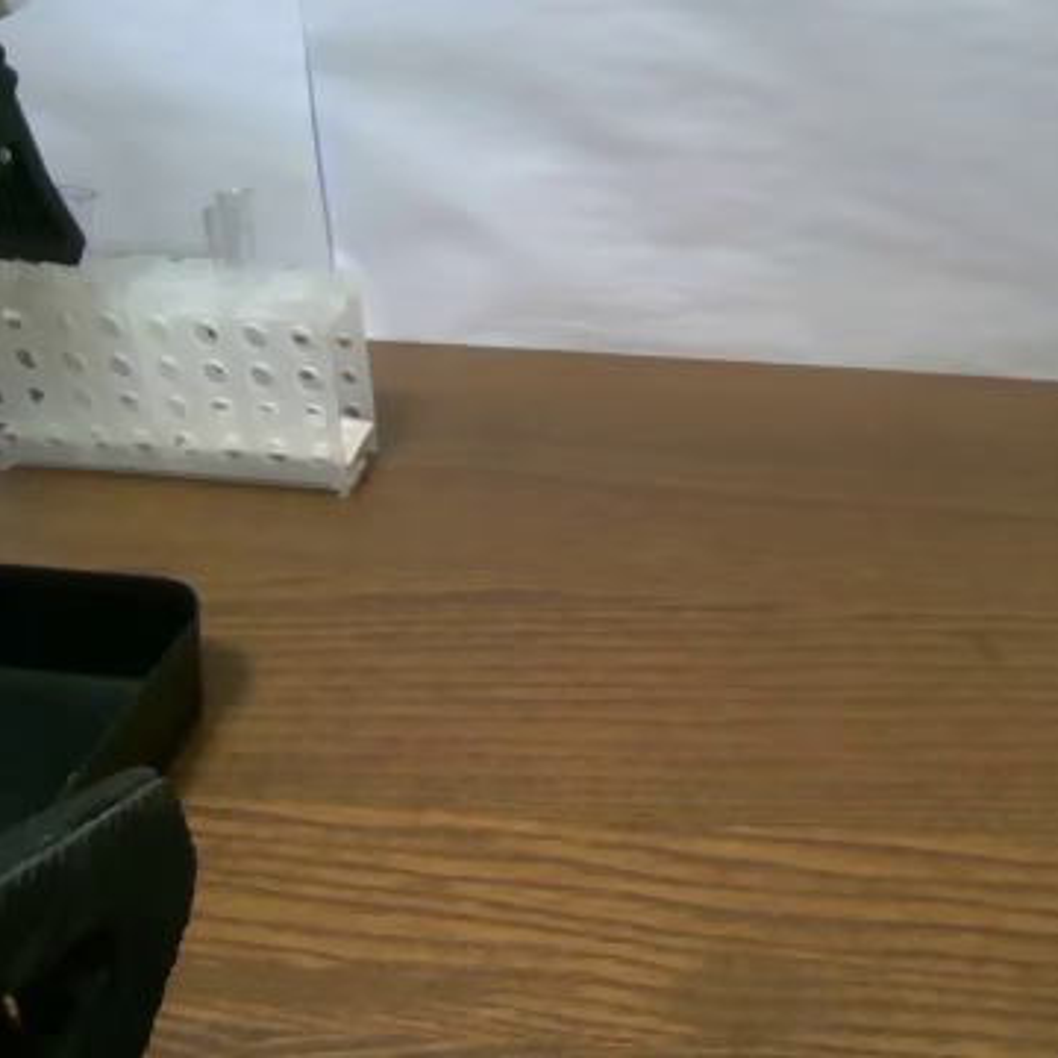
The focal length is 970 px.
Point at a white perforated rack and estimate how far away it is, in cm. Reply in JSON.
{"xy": [157, 365], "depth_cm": 43.7}
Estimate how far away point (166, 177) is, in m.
0.57
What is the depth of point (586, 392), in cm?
57.5
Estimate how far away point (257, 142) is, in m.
0.56
